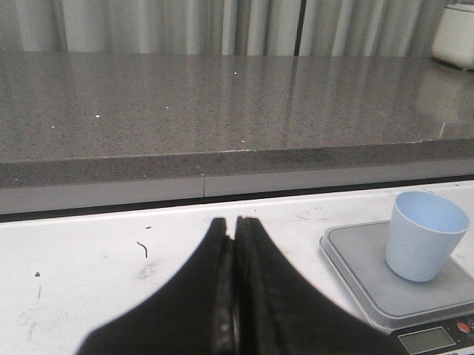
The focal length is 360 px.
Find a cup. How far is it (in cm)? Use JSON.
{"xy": [443, 225], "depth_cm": 40.2}
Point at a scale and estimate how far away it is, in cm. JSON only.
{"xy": [428, 316], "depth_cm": 38.4}
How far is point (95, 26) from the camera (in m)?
1.024
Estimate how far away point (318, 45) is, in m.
1.172
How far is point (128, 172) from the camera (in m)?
0.524
